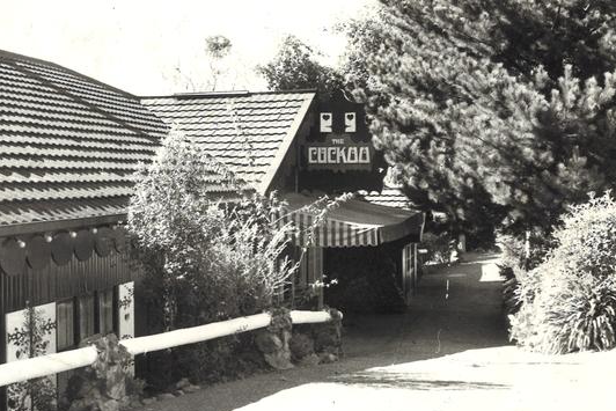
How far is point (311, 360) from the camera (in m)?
12.03
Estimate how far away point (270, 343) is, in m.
11.05
